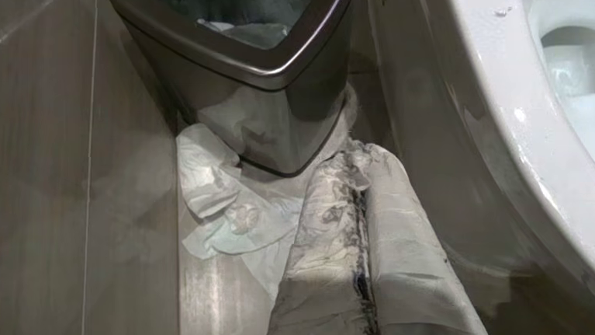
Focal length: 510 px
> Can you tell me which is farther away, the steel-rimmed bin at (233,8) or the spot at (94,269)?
steel-rimmed bin at (233,8)
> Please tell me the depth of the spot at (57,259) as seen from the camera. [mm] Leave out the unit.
400
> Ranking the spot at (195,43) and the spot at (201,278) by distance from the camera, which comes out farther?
spot at (201,278)
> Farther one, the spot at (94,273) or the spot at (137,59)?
spot at (137,59)
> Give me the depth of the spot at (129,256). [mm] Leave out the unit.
540
